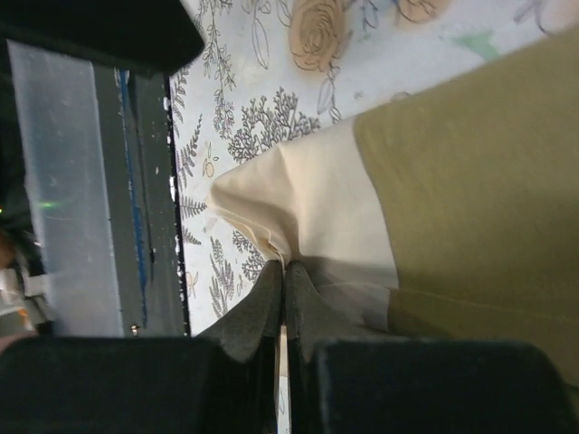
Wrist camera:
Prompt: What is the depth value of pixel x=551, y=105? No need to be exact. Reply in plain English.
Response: Relative to the camera, pixel x=551, y=105 sits at a depth of 3 inches.

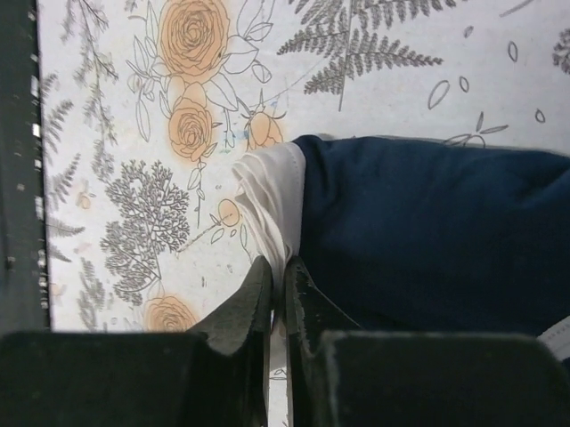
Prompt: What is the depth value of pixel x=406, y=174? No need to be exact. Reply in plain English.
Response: Relative to the camera, pixel x=406, y=174 sits at a depth of 5 inches.

